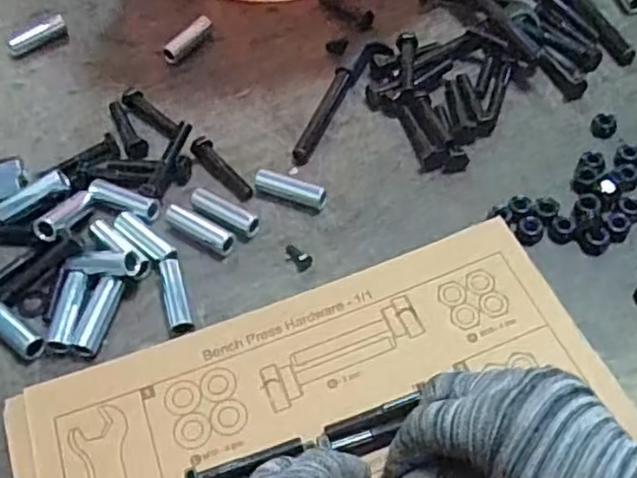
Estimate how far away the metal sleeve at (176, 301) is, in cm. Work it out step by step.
Opposite edges: (166, 259), (182, 333)
Actual size ≈ 4.7 cm
Size in the image = √((182 − 166)² + (333 − 259)²) = 76 px
Focal length ≈ 670 px
Distance = focal length × actual size / size in the image = 670 × 4.7 / 76 = 41.4 cm
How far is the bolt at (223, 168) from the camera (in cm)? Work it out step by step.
Opposite edges: (194, 140), (247, 200)
Actual size ≈ 5.7 cm
Size in the image = √((247 − 194)² + (200 − 140)²) = 80 px
Distance = focal length × actual size / size in the image = 670 × 5.7 / 80 = 47.7 cm
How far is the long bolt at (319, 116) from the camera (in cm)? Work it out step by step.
Opposite edges: (349, 68), (295, 165)
Actual size ≈ 8.2 cm
Size in the image = √((349 − 295)² + (165 − 68)²) = 111 px
Distance = focal length × actual size / size in the image = 670 × 8.2 / 111 = 49.5 cm
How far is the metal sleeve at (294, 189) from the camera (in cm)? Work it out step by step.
Opposite edges: (254, 178), (326, 200)
Actual size ≈ 5.1 cm
Size in the image = √((326 − 254)² + (200 − 178)²) = 75 px
Distance = focal length × actual size / size in the image = 670 × 5.1 / 75 = 45.6 cm
